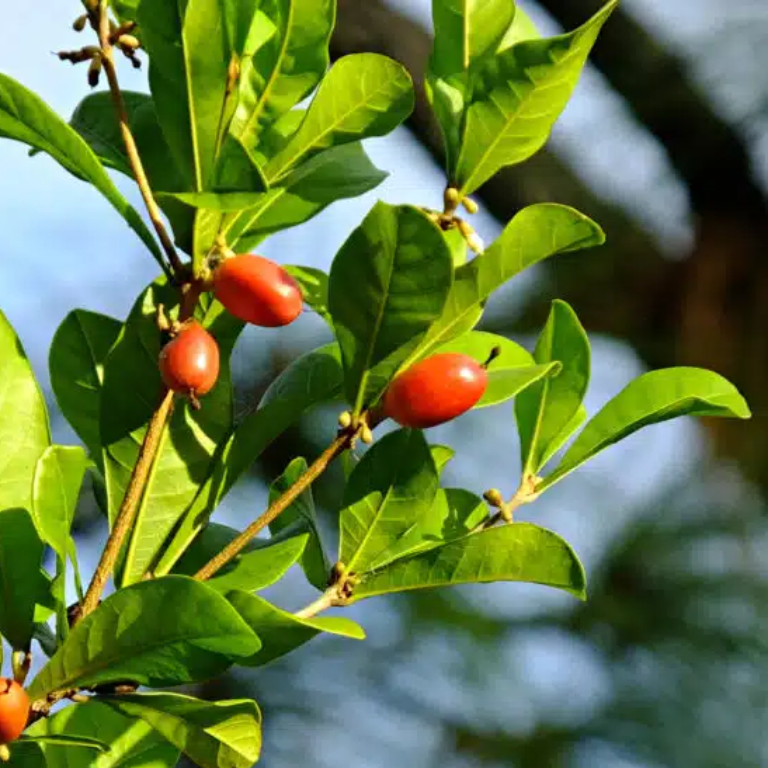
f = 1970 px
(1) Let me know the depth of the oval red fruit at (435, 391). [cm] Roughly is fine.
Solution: 41 centimeters
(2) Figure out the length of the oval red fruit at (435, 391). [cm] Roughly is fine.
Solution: 2 centimeters
